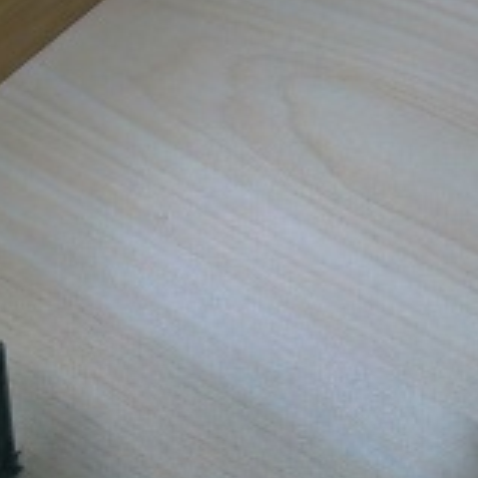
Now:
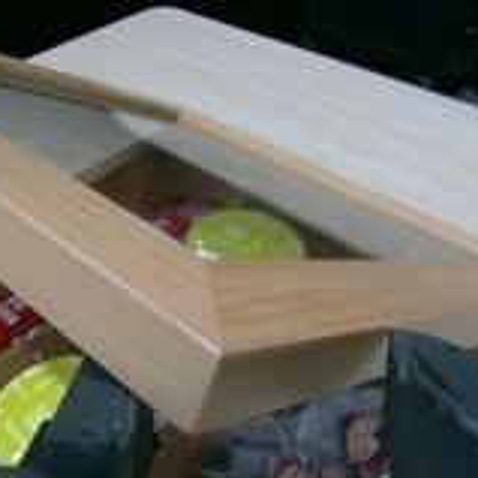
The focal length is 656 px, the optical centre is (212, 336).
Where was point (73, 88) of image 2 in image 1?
out of view
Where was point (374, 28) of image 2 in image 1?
out of view
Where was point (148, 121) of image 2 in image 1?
out of view
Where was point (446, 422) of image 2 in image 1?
on the gripper
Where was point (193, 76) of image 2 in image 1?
out of view
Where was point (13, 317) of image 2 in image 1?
out of view
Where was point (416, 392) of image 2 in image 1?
on the gripper
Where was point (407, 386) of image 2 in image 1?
on the gripper
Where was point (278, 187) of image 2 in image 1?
out of view
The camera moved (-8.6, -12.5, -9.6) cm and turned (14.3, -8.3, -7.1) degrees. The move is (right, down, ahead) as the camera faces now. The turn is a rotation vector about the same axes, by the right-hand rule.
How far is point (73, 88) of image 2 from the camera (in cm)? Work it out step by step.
Same point in image 1: out of view, so can't triangulate
Depth ≈ 29.5 cm
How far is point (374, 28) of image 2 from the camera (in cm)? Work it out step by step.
Same point in image 1: out of view, so can't triangulate
Depth ≈ 171.8 cm
